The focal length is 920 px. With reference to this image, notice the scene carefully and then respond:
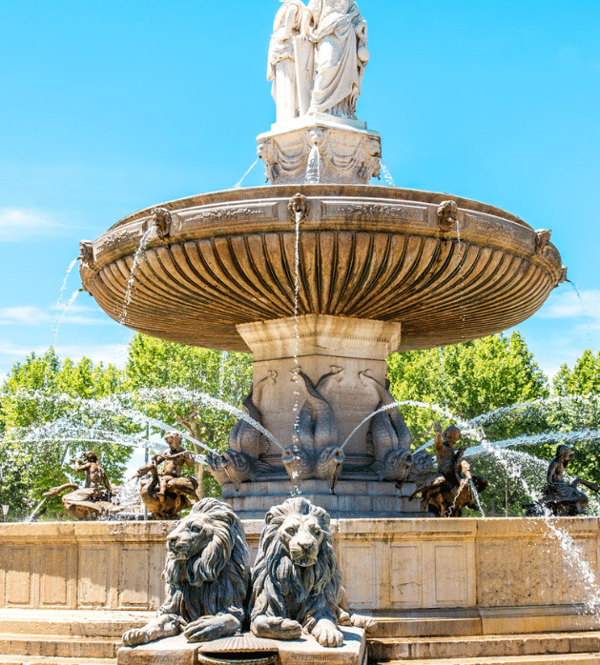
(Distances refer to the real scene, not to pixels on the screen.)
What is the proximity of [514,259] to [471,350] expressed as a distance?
24.8 meters

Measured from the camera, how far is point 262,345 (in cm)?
1062

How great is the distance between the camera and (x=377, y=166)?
11.4 metres

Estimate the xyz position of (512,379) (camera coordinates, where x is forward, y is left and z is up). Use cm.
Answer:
(3269, -755, -168)

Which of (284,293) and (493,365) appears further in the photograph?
(493,365)

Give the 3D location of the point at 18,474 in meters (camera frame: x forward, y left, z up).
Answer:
(33.09, 10.12, -5.13)

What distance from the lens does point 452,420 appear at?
9467 millimetres

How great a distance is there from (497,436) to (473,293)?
2450 centimetres

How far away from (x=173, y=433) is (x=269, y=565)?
12.5 feet

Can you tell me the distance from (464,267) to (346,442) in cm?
225

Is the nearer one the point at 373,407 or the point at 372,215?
the point at 372,215

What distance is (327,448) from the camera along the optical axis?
30.6 ft

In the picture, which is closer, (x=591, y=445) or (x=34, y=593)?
(x=34, y=593)

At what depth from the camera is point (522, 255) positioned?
947 cm

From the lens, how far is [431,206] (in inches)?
340

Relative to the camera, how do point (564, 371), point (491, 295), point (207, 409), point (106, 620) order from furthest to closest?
point (564, 371) > point (207, 409) > point (491, 295) > point (106, 620)

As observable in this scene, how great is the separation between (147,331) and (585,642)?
23.1 ft

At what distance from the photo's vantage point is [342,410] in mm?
9946

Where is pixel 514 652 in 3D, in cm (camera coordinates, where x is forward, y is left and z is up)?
(645, -153, -228)

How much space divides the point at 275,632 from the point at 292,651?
0.93 feet

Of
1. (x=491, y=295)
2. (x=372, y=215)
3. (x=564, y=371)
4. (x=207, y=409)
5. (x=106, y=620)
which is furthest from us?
(x=564, y=371)

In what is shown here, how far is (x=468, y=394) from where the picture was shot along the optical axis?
106ft

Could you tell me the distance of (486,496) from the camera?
34214mm
